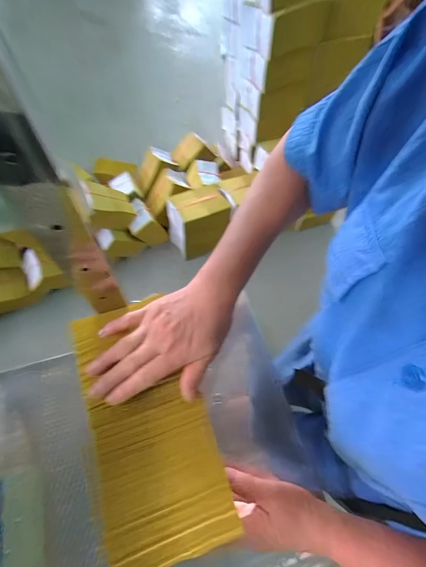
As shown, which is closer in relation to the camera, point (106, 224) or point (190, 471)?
point (190, 471)

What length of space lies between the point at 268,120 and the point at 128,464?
1467 millimetres

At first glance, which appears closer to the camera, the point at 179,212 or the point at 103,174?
the point at 179,212

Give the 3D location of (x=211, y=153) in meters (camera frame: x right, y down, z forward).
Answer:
(-0.007, -0.655, 1.413)

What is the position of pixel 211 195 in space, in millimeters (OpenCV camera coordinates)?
(-8, -395, 1257)

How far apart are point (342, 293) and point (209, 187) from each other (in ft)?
3.739

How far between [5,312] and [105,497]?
124.7 centimetres

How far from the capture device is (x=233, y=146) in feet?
4.956

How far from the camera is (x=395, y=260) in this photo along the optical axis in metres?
0.193

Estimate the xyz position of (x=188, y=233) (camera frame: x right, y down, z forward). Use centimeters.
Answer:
(-10.9, -22.1, 123.6)

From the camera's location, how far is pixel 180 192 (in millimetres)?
1288

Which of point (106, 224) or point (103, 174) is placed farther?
point (103, 174)

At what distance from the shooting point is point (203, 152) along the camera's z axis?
138.4 cm

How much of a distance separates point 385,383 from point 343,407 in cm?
4.1

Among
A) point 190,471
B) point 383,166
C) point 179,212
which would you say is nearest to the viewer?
point 383,166

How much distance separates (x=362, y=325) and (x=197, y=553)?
0.243m

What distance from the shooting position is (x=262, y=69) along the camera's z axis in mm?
1060

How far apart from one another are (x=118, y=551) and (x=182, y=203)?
3.723ft

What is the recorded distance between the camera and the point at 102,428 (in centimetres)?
28.7

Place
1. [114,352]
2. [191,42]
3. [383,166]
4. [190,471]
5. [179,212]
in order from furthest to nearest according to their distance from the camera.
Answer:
1. [191,42]
2. [179,212]
3. [114,352]
4. [190,471]
5. [383,166]

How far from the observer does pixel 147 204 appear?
130.2 cm

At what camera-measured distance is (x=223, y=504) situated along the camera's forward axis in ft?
0.859

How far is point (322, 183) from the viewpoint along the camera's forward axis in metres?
0.311
